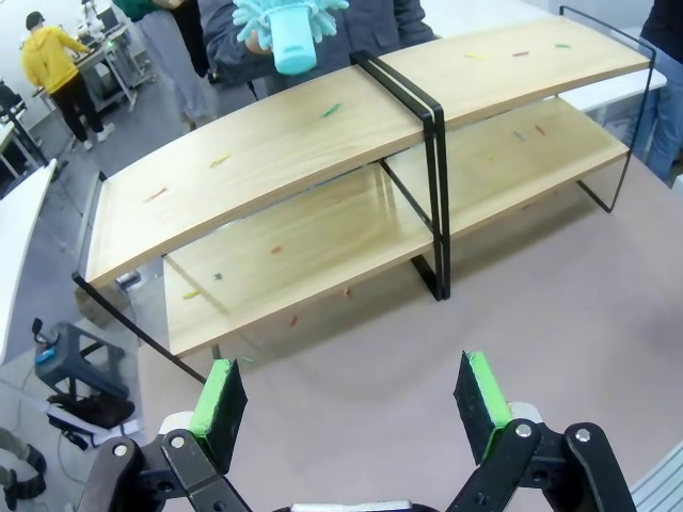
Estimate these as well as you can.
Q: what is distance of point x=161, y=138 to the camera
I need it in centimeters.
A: about 305.8 cm
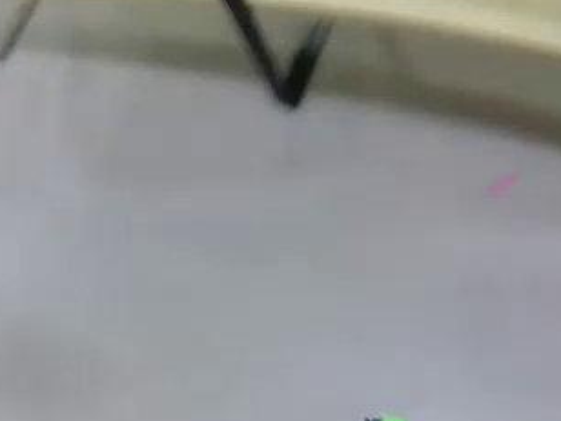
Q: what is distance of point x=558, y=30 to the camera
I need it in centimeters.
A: about 42.3 cm
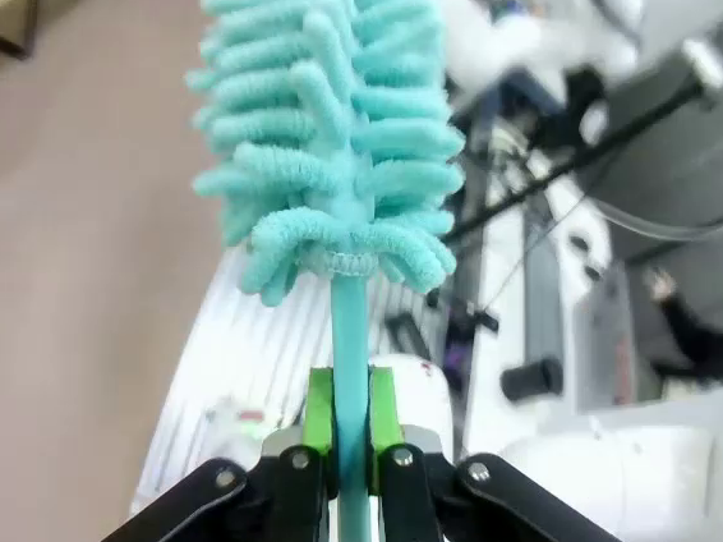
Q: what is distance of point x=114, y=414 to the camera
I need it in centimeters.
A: about 45.0 cm
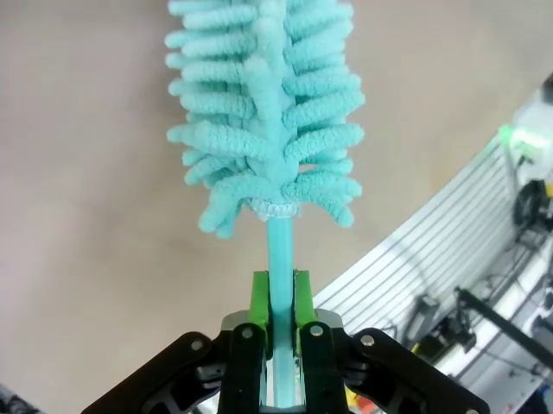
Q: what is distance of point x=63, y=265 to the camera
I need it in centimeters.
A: about 23.0 cm
